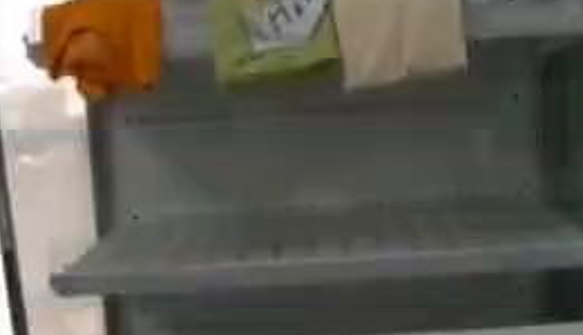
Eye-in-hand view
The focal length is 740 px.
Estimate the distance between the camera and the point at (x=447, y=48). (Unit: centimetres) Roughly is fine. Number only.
112
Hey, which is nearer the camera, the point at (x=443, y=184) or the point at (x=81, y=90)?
point at (x=81, y=90)
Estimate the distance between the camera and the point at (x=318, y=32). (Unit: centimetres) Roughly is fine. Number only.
113
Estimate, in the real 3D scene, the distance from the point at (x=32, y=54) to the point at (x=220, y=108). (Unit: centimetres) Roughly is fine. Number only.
42
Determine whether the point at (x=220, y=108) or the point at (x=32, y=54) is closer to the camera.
point at (x=32, y=54)
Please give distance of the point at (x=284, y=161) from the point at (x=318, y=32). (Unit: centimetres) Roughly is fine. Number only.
45
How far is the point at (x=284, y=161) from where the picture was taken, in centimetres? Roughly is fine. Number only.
153
